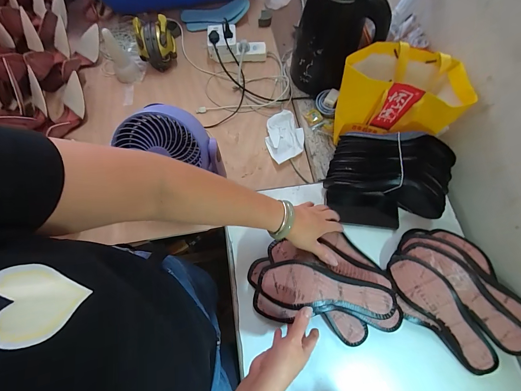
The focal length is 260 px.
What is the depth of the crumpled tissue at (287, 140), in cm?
70.2
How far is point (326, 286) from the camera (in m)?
0.433
